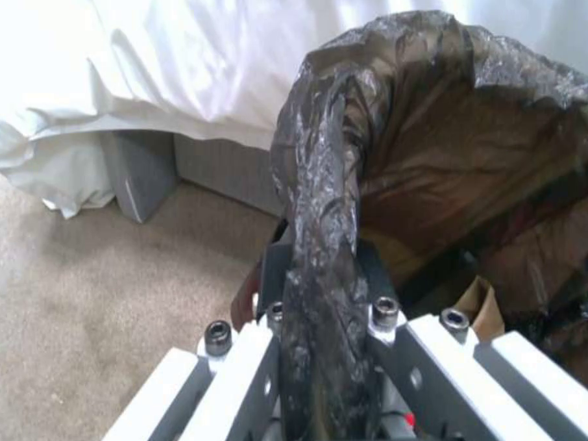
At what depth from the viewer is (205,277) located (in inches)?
24.57

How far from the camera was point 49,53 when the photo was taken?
41.1 cm

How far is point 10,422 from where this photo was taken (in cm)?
46.6

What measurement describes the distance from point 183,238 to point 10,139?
0.31 metres

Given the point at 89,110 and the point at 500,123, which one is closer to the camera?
the point at 500,123

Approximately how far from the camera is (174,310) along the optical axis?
0.58 metres

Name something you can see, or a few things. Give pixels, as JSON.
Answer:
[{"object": "dark brown liner bag", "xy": [320, 204]}]

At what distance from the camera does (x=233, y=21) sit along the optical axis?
0.35m

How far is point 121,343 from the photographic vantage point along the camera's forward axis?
53.7cm

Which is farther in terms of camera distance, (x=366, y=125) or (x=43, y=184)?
(x=43, y=184)

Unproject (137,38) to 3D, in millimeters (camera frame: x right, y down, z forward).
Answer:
(-199, -173, 396)

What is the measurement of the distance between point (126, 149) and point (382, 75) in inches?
23.12

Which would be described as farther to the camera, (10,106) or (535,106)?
(10,106)

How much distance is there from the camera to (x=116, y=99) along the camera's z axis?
0.46 metres

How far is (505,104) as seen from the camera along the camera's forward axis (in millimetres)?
150

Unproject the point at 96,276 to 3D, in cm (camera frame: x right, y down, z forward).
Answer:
(-39.8, 8.4, 62.3)

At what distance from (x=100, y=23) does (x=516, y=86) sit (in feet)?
1.52

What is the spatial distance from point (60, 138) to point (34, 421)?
34.1cm
